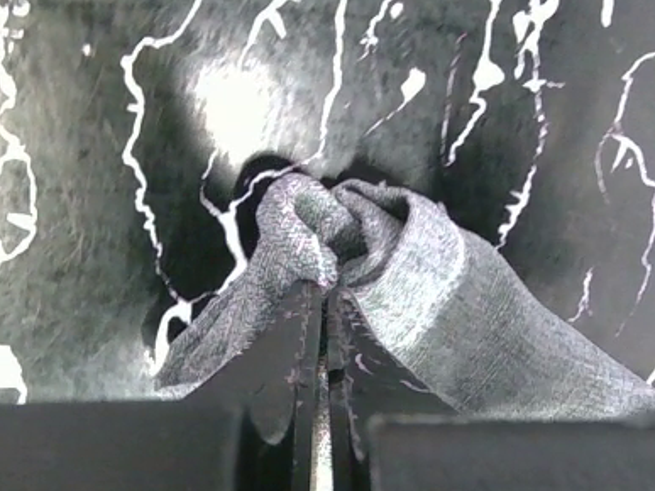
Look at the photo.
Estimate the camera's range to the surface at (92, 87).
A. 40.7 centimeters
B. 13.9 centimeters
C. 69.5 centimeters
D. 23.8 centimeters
B.
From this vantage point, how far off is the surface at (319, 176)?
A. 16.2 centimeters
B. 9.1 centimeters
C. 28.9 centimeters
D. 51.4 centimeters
A.
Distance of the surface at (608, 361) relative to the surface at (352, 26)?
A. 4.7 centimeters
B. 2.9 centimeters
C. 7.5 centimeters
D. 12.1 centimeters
D.
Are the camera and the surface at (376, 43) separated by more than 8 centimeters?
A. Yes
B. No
A.
